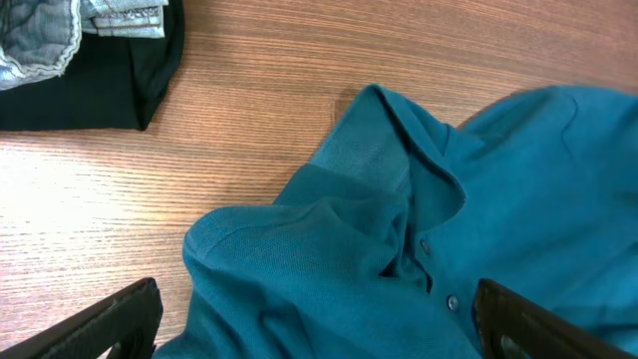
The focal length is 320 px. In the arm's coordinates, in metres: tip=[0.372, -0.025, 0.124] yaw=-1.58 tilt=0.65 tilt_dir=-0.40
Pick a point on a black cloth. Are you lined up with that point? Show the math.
Black cloth: pixel (107, 93)
Where the gripper would land, going straight down: (273, 262)
Gap right in the picture ≈ -0.095 m
Gap up in the picture ≈ 0.093 m
Picture right, in the arm's axes = (cos(yaw), sin(yaw)) = (cos(-1.58), sin(-1.58)) = (-0.009, -1.000)
Picture up, in the arm's axes = (-sin(yaw), cos(yaw)) = (1.000, -0.009)
Move = gap right × picture right + gap up × picture up = -0.095 × (-0.009, -1.000) + 0.093 × (1.000, -0.009) = (0.094, 0.094) m
Target = tip + move = (0.372, -0.025) + (0.094, 0.094) = (0.466, 0.069) m
Distance to move = √(0.094² + 0.094²) = 0.133 m
Lined up (within 0.02 m)? 0.133 ≥ 0.02, so no
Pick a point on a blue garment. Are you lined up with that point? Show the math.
Blue garment: pixel (426, 207)
Where the gripper would land, going straight down: (273, 262)
Gap right in the picture ≈ 0.127 m
Gap up in the picture ≈ 0.035 m
Picture right, in the arm's axes = (cos(yaw), sin(yaw)) = (cos(-1.58), sin(-1.58)) = (-0.009, -1.000)
Picture up, in the arm's axes = (-sin(yaw), cos(yaw)) = (1.000, -0.009)
Move = gap right × picture right + gap up × picture up = 0.127 × (-0.009, -1.000) + 0.035 × (1.000, -0.009) = (0.034, -0.127) m
Target = tip + move = (0.372, -0.025) + (0.034, -0.127) = (0.406, -0.152) m
Distance to move = √(0.034² + (-0.127)²) = 0.131 m
Lined up (within 0.02 m)? 0.131 ≥ 0.02, so no
